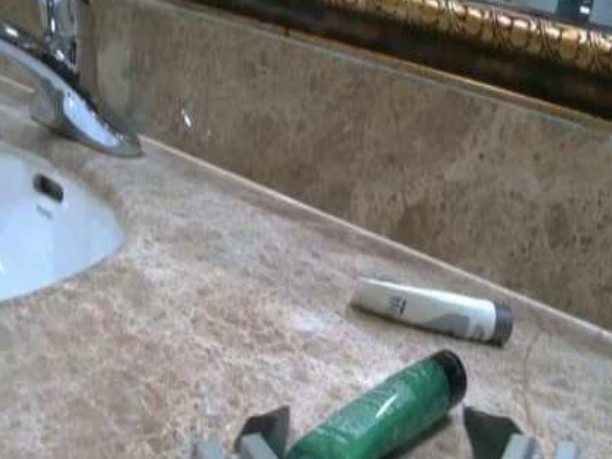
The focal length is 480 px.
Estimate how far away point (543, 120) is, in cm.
40.9
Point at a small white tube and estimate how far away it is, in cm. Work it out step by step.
Position in the image: (431, 309)
Edge pixels: (352, 296), (512, 325)
Size in pixels = √((512 − 352)² + (325 − 296)²) = 163 px
True size ≈ 11.5 cm
Distance = focal length × true size ÷ size in pixels = 480 × 11.5 ÷ 163 = 33.9 cm
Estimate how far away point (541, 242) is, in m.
0.419
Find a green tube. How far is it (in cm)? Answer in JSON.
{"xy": [379, 415], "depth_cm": 21.4}
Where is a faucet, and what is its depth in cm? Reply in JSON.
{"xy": [44, 49], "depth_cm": 46.8}
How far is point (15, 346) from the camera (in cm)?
22.6
